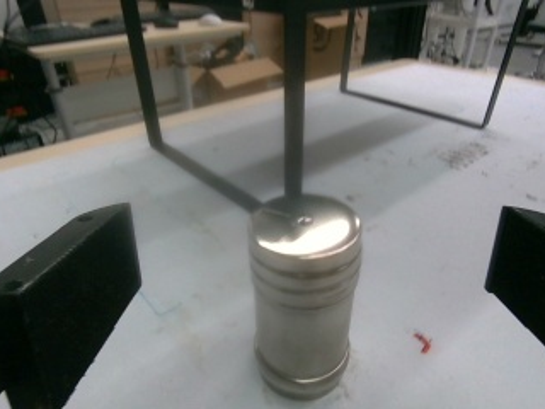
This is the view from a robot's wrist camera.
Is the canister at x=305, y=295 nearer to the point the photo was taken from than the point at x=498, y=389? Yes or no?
Yes.
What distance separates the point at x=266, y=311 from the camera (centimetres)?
Approx. 13.7 cm.
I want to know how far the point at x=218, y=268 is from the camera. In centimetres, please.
Approx. 22.9 cm.
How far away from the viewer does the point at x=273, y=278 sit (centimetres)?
Approx. 12.4 cm.
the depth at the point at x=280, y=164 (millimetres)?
Approx. 348 mm.
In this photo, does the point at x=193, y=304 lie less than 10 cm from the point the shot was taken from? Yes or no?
No.
